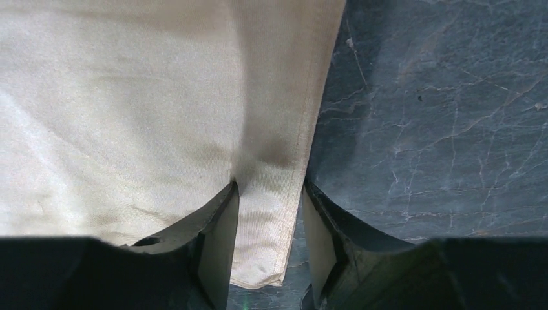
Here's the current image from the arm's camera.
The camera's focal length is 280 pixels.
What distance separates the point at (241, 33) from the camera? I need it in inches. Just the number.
3.8

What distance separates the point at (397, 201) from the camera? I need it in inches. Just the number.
6.3

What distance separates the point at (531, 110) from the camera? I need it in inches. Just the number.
4.7

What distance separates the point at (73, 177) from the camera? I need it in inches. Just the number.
5.6

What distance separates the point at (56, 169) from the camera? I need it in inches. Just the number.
5.5

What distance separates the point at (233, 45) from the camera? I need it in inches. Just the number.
3.9

